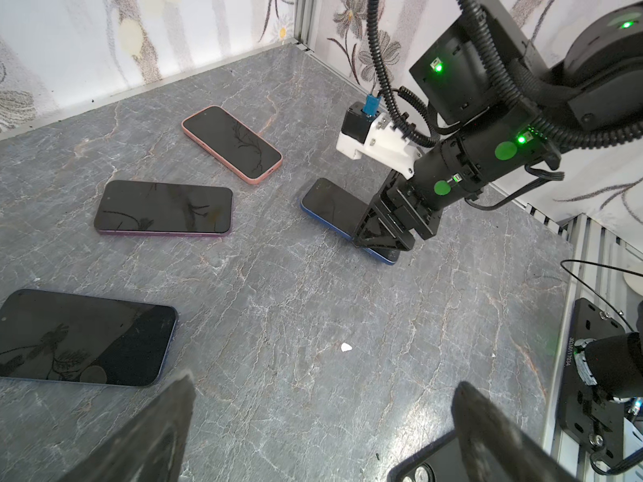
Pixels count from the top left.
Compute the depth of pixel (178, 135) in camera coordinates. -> approximately 16 in
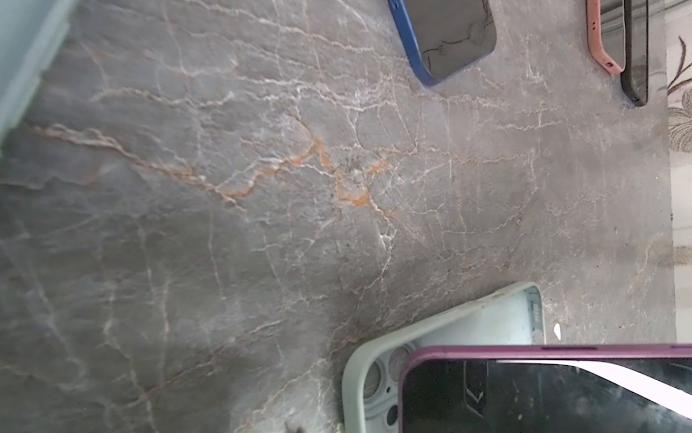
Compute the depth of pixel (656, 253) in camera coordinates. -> approximately 17 in
